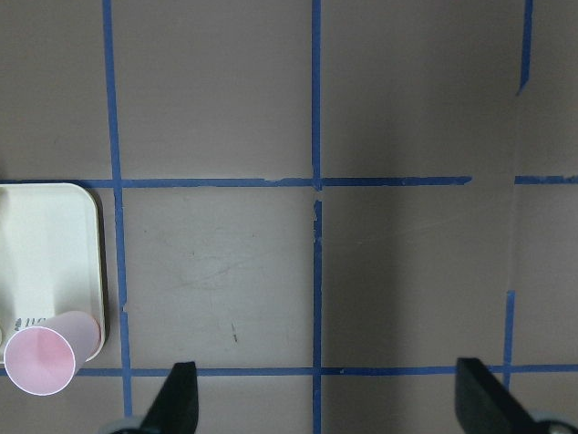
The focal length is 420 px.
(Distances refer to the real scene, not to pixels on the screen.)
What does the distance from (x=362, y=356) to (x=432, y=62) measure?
366 millimetres

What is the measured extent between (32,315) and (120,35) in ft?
1.181

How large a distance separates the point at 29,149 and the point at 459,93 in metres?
0.515

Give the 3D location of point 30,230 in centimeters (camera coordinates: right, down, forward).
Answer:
(-31.5, 1.6, 51.7)

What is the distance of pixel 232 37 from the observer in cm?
49.0

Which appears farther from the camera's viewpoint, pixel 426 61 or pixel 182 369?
pixel 426 61

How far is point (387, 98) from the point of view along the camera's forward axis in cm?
49.7

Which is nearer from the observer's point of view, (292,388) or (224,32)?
(224,32)

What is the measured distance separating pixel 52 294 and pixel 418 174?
1.551 ft

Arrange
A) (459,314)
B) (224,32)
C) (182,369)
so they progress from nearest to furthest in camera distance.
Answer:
(182,369) < (224,32) < (459,314)

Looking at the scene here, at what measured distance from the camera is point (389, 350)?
1.750ft

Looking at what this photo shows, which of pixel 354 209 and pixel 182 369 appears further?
pixel 354 209

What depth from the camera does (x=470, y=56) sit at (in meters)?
0.490

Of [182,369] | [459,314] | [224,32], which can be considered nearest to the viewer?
[182,369]

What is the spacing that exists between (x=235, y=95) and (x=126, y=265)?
0.247m

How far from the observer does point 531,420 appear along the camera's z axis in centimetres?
11.1

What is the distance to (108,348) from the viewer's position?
0.537 m

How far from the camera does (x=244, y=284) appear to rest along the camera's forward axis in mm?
525

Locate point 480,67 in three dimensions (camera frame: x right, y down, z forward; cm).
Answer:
(22.4, -17.5, 49.2)

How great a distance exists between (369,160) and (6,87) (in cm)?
43.8

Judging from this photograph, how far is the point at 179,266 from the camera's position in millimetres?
523

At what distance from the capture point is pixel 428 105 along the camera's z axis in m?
0.497

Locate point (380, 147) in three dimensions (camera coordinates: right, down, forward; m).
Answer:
(0.109, -0.083, 0.503)
